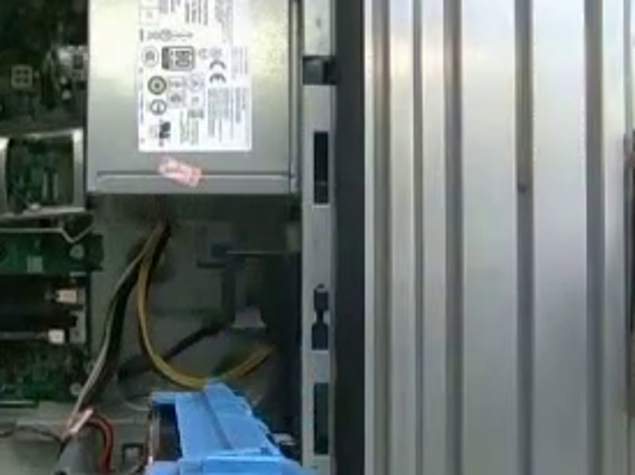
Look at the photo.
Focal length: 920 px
Of the spot at pixel (1, 3) and the spot at pixel (573, 33), the more remote from the camera is the spot at pixel (573, 33).
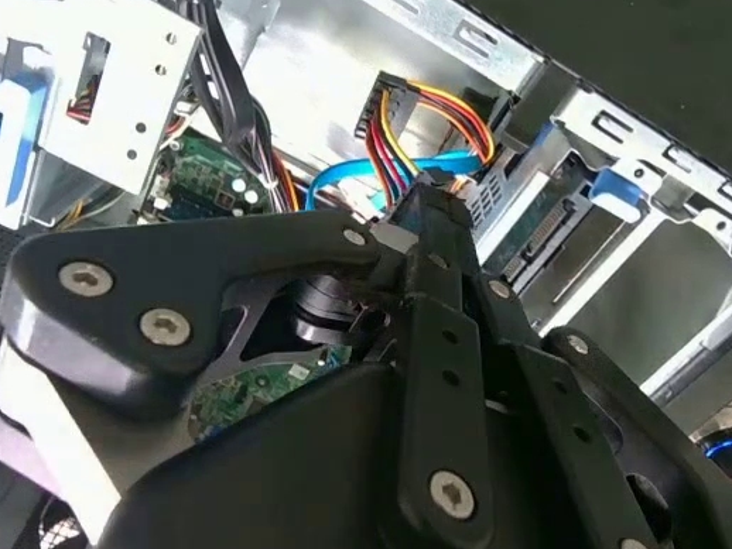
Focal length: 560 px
Of the spot at pixel (687, 431) and the spot at pixel (464, 456), the more remote from the camera is the spot at pixel (687, 431).
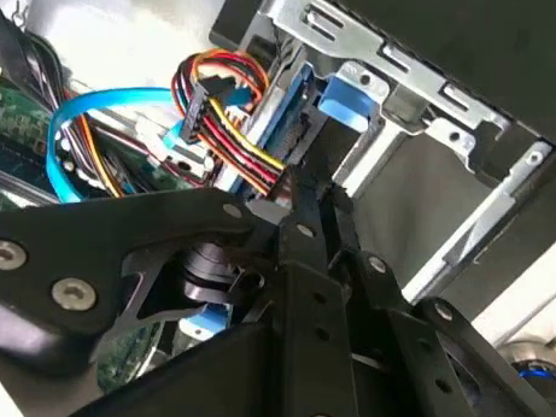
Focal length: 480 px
Of the spot at pixel (285, 7) and the spot at pixel (168, 110), the more remote from the camera is the spot at pixel (168, 110).
